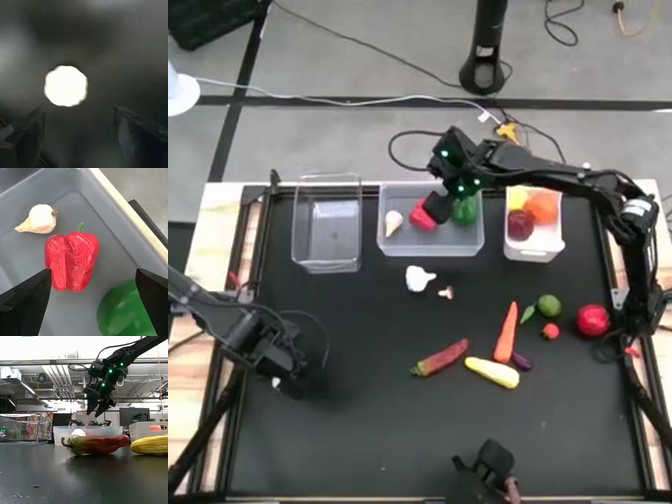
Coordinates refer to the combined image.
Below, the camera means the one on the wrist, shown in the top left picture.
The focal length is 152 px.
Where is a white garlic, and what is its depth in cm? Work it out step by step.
Position in the image: (65, 86)
Edges: (64, 106), (67, 66)
Apparent span = √((67 − 64)² + (106 − 66)²) = 40 px
Actual span ≈ 4.0 cm
Depth = focal length × actual span / apparent span = 152 × 4.0 / 40 = 15.2 cm
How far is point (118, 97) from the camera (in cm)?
17.8
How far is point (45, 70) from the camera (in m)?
0.153
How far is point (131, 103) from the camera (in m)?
0.184
